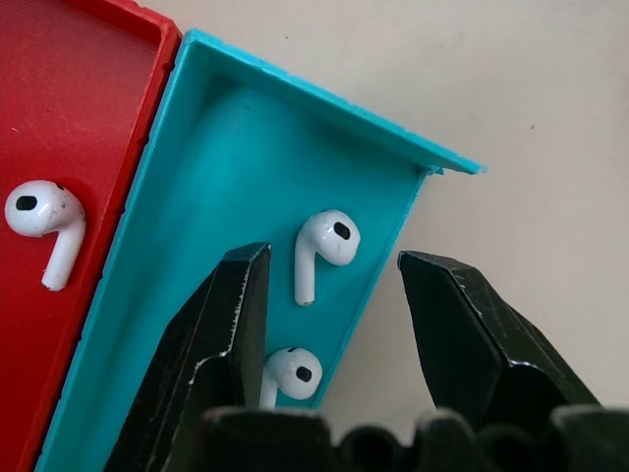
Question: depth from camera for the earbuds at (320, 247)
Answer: 11 cm

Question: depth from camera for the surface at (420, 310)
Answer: 10 cm

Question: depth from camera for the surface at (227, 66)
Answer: 9 cm

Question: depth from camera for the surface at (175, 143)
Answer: 9 cm

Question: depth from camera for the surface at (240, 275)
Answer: 8 cm

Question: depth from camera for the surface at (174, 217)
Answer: 11 cm

